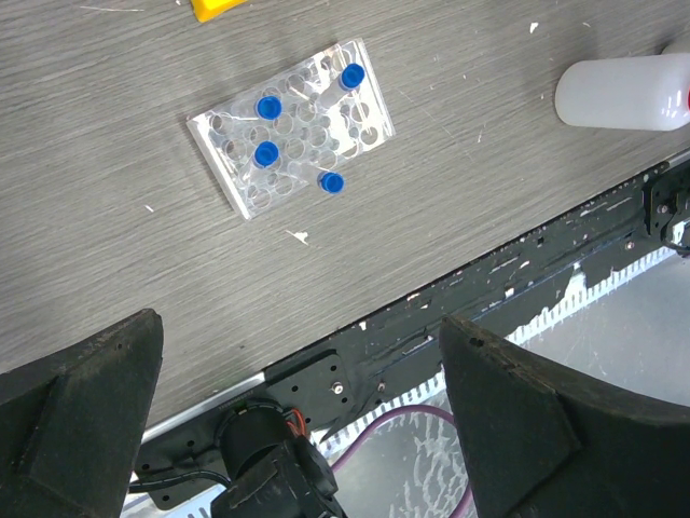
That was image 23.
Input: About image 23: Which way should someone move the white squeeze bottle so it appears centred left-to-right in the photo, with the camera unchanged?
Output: left
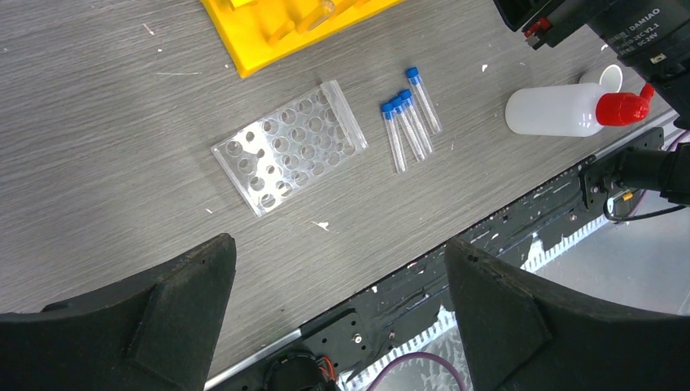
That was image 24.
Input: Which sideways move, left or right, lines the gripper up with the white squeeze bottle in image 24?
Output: right
